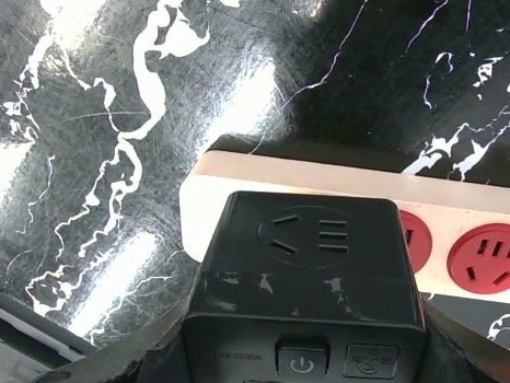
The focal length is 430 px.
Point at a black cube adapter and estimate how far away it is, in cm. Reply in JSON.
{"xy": [302, 328], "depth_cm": 10.0}
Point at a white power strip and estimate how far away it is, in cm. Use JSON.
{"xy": [451, 207], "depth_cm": 17.7}
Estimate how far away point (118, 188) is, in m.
0.217
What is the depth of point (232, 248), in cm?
11.9
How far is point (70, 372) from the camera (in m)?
0.078
